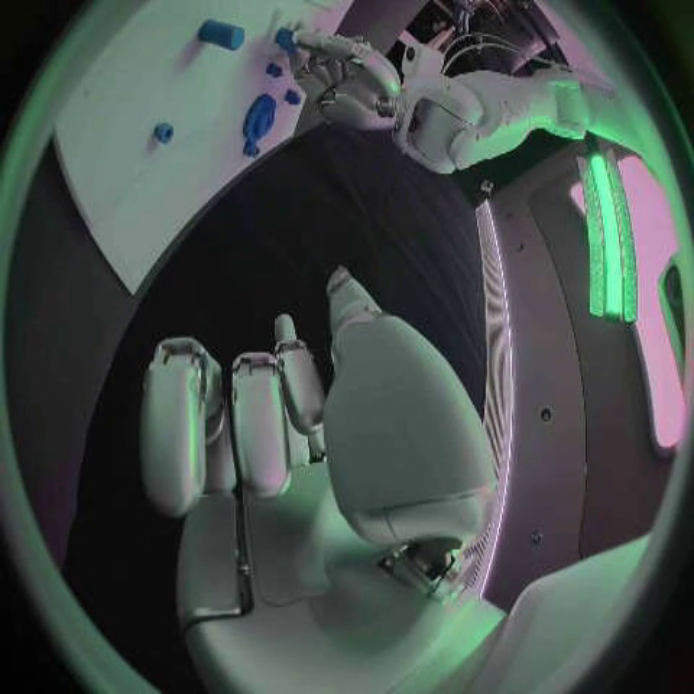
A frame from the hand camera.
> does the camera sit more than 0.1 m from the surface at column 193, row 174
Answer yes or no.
Yes
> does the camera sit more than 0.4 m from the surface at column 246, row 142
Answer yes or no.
No
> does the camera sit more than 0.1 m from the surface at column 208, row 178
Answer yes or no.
Yes
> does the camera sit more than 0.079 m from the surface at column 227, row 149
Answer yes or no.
Yes
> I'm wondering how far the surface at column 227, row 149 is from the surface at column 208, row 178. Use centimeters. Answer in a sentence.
The vector from the surface at column 208, row 178 to the surface at column 227, row 149 has a length of 4.0 cm.
